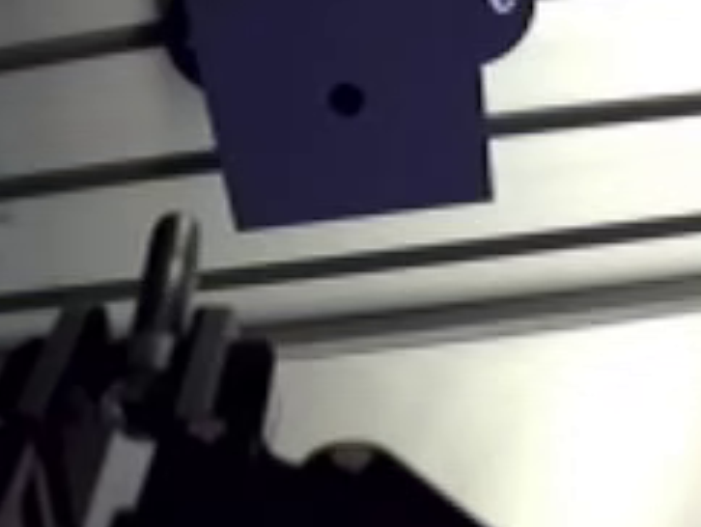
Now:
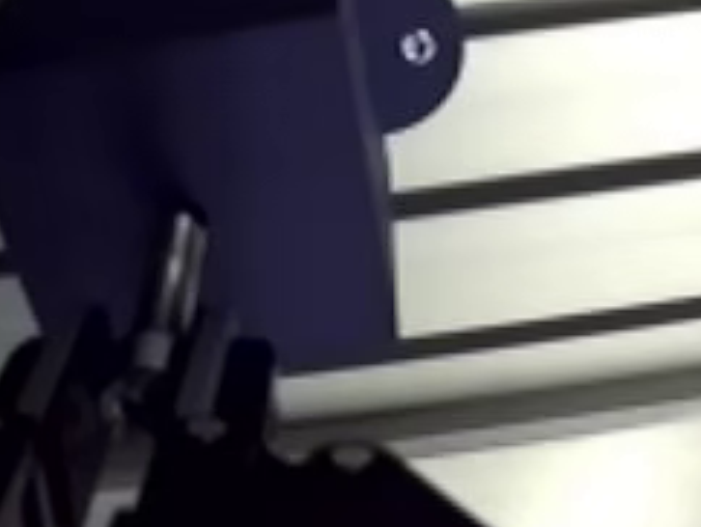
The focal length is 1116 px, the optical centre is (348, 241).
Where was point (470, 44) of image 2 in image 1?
[540, 1]
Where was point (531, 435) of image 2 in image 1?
[574, 324]
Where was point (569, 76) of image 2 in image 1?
[611, 29]
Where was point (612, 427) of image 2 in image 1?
[639, 319]
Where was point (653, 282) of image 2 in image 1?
[672, 198]
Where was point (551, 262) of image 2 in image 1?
[594, 177]
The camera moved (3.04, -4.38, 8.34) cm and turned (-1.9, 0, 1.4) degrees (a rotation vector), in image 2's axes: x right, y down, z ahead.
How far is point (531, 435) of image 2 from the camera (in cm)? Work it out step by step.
Match in image 1: (574, 324)
Lens distortion: small
Corrected for the turn = (574, 324) rotated by (1.9, 0, -1.4) degrees = (575, 281)
Parallax in y = 281 - 435 = -154 px
Pixels from centre = 281 - 241 = 40 px
Depth = (focal length * move down - pixels from centre * move ahead) / parallax = (1116 * (-4.38) - 40 * 8.34) / (-154) = (-4888.08 - 333.6) / (-154) = -5221.68 / (-154) = 33.9 cm
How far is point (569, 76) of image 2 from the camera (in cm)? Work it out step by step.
Match in image 1: (611, 29)
Lens distortion: too large to triangulate
Depth ~ 27.4 cm
